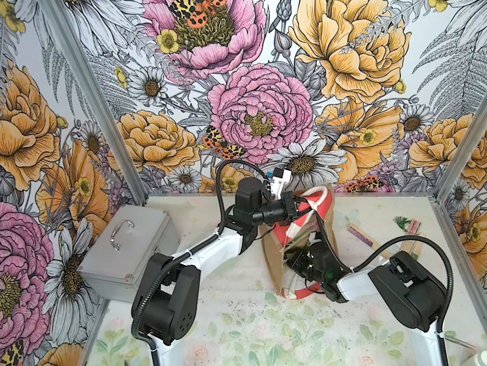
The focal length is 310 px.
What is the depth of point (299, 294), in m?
0.951
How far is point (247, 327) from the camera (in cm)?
90.2
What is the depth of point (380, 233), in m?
1.114
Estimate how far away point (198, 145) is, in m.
1.099
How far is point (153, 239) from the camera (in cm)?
90.7
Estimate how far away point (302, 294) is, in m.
0.953
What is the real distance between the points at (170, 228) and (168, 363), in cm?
50.8
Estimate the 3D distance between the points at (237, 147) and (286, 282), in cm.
50.2
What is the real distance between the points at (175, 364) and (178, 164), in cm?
77.1
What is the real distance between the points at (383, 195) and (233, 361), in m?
0.848
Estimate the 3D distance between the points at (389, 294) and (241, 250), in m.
0.324
